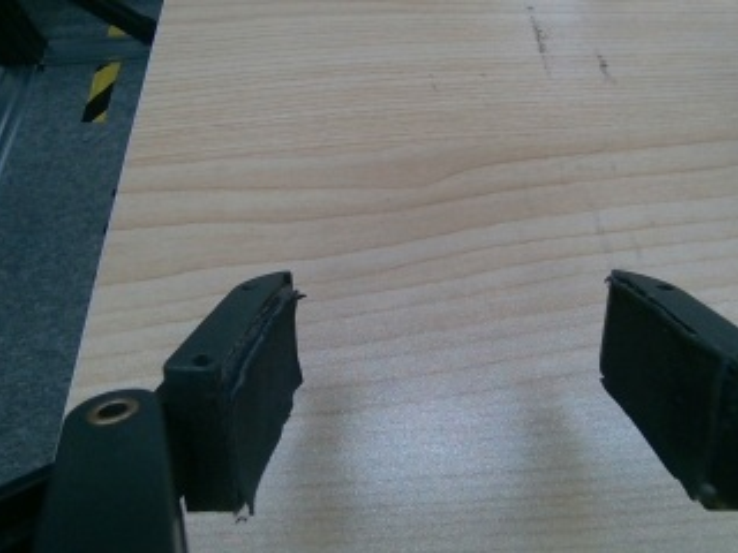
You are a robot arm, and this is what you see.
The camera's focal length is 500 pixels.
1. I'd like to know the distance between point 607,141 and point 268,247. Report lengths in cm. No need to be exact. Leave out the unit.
12
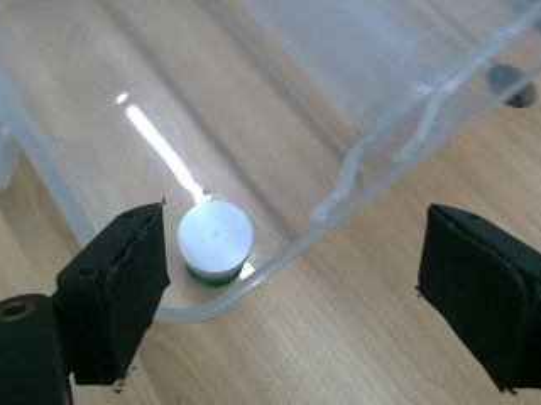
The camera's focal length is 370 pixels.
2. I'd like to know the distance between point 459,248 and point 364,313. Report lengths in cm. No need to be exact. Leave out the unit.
17
